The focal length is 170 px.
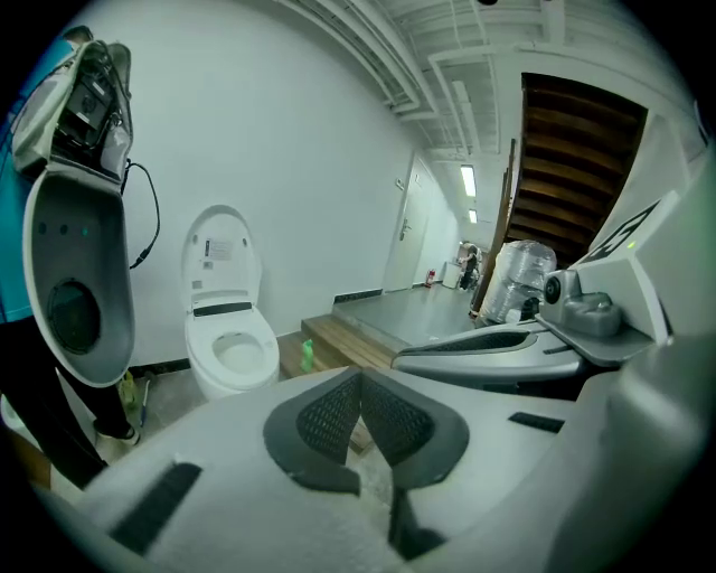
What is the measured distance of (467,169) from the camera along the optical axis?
82.03 inches

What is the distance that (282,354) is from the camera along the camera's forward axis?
1063mm

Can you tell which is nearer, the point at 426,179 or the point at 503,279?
the point at 503,279

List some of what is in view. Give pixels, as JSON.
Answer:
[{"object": "seat ring", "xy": [237, 354]}]

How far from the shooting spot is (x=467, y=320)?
199.4 cm

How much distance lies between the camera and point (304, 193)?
3.441 feet

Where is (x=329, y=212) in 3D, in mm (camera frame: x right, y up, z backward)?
(-222, 559, -1256)

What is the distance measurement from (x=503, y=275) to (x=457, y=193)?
342.3cm

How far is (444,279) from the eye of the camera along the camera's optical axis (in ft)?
13.97

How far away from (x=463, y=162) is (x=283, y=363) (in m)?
3.38

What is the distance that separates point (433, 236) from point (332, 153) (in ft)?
8.91

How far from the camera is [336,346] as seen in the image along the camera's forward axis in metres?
1.15

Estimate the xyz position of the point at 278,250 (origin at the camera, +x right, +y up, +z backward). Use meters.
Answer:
(-0.526, 0.218, -1.041)

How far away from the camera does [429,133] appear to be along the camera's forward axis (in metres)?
1.76

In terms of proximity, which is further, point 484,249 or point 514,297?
point 484,249

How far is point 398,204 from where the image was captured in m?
1.96

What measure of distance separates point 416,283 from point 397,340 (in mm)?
2155

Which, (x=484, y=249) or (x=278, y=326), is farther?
(x=484, y=249)
